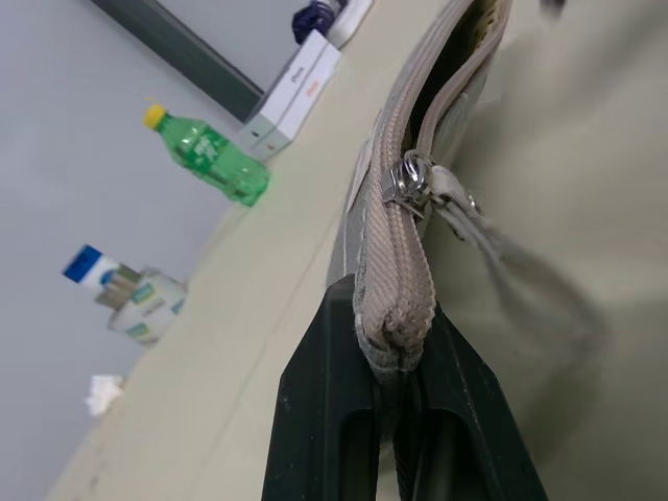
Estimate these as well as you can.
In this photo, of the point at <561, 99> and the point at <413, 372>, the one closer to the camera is the point at <413, 372>.
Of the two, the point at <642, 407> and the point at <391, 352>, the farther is the point at <642, 407>.
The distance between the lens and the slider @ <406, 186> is 8 centimeters.
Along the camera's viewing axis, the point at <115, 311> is 49 centimeters out.
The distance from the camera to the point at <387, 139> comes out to 9 centimeters.
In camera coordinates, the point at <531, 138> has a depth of 16 centimeters.
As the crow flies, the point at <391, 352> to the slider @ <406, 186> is 3 centimeters.
